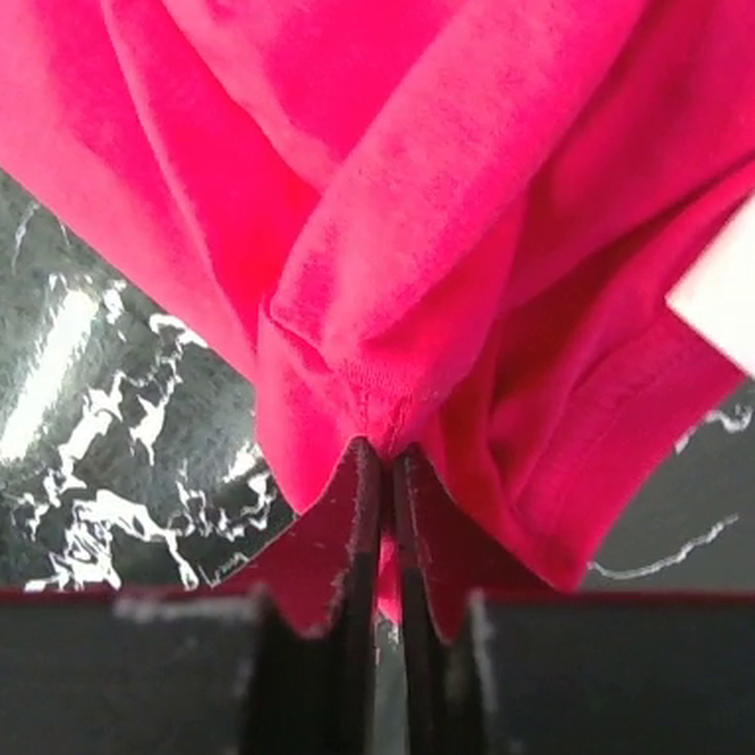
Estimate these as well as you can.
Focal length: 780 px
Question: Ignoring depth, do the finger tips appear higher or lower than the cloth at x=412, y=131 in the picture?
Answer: lower

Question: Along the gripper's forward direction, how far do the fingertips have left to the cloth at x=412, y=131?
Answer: 29 mm

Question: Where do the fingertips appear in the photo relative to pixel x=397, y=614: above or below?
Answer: above

